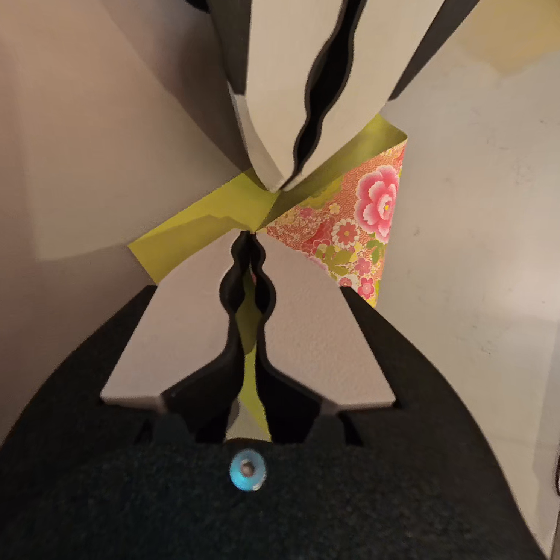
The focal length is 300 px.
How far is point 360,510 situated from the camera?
49mm

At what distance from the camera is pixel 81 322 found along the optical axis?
11.3 cm

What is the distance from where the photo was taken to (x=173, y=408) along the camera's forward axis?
0.207 feet

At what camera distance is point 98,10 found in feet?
0.335

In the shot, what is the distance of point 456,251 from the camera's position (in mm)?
229

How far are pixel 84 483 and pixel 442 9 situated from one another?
14.7cm

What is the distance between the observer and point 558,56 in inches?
10.78

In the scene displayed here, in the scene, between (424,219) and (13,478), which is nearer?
(13,478)

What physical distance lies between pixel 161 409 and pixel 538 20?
0.383m

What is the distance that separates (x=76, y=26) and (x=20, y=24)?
1.8cm

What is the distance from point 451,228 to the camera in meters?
0.225

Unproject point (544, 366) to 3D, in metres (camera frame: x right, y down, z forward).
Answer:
(0.239, 0.077, 0.312)

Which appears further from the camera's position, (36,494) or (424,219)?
(424,219)

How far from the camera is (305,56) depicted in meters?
0.089

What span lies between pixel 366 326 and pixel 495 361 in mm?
242

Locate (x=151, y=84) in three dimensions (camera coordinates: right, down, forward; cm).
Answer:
(-5.4, -8.1, 11.5)

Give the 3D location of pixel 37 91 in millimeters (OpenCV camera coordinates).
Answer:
(-88, -68, 96)

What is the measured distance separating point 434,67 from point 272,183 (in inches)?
6.09

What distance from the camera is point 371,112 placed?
115 mm

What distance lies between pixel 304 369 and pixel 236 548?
0.034m
